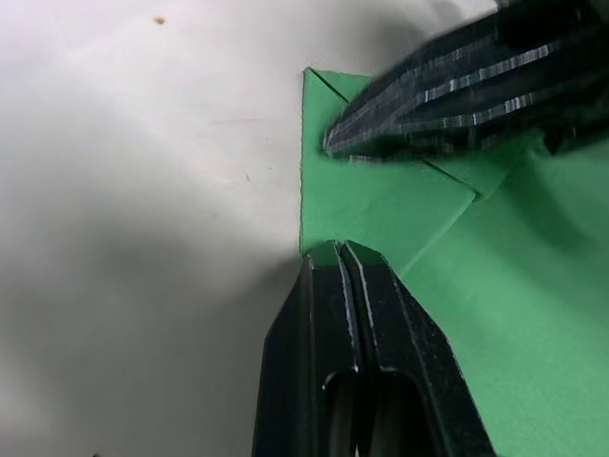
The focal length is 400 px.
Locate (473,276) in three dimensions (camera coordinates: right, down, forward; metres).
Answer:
(0.046, 0.013, 0.107)

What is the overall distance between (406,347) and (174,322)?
0.053 m

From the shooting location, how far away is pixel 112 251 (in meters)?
0.093

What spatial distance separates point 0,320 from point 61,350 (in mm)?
14

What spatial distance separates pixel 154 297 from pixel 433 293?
69mm

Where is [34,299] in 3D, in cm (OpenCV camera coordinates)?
(-5.8, 1.5, 8.5)

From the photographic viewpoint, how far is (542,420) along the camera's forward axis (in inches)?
3.66

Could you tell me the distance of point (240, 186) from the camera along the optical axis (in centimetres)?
10.8

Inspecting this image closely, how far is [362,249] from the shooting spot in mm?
91

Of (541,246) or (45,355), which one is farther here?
(541,246)

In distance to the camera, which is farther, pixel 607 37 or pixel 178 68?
pixel 178 68

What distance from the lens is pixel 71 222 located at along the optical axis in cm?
9.4

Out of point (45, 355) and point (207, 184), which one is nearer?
point (45, 355)

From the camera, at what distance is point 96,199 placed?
0.099m

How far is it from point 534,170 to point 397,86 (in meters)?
0.061

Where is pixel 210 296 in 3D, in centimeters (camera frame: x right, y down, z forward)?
(-2.2, 1.6, 9.3)

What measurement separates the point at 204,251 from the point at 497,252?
8.1 centimetres

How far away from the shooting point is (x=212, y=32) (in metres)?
0.132

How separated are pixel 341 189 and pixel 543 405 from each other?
0.245 feet

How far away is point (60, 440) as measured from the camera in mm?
76

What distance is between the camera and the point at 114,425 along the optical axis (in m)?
0.078
